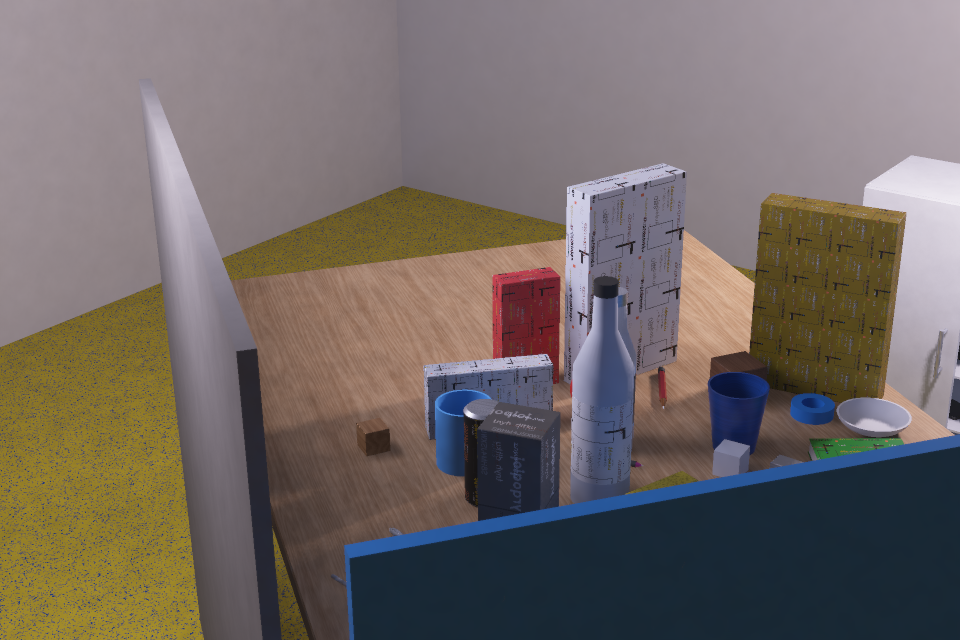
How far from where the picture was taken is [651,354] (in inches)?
81.77

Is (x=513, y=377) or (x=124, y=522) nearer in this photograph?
(x=513, y=377)

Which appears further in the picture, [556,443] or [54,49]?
[54,49]

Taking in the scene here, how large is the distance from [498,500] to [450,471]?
30.3 centimetres

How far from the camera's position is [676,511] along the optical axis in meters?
1.205

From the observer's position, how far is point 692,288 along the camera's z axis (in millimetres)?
2384

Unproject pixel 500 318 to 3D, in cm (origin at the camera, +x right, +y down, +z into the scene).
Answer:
(3.0, -0.2, 197.9)

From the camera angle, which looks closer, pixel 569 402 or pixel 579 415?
pixel 579 415

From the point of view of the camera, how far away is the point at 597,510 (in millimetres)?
1182

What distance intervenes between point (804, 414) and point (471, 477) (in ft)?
1.702

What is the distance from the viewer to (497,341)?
2.008 m

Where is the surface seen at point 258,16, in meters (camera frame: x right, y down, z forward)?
(-0.716, -0.982, 4.395)

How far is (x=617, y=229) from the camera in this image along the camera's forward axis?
194.6cm

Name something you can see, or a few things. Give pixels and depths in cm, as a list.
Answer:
- cup (737, 407): 180.0 cm
- box (825, 295): 193.3 cm

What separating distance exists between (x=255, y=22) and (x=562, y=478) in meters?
2.966

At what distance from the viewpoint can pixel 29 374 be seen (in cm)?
373.8

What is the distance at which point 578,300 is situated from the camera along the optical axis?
1.976 meters

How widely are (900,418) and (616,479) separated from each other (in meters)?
0.474
